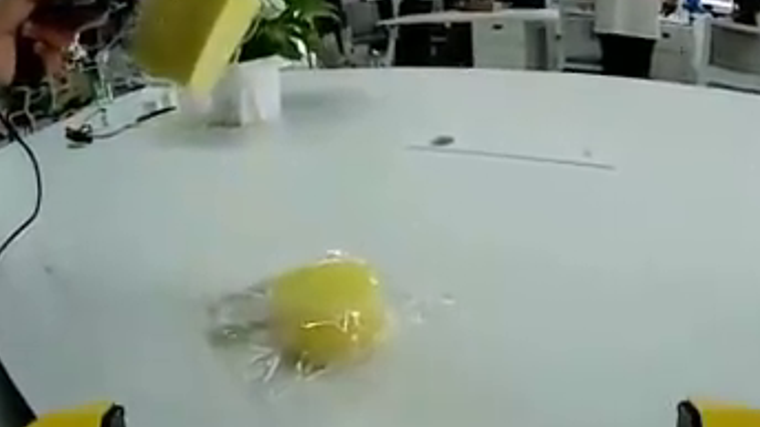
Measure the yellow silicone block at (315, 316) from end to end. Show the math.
Actual size ≈ 7.9 cm
Opposite edges: (273, 327), (383, 300)
Size in pixels = √((383 − 273)² + (327 − 300)²) = 113 px
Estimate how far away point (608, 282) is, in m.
0.342
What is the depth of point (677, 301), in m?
0.308
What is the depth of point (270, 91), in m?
0.899
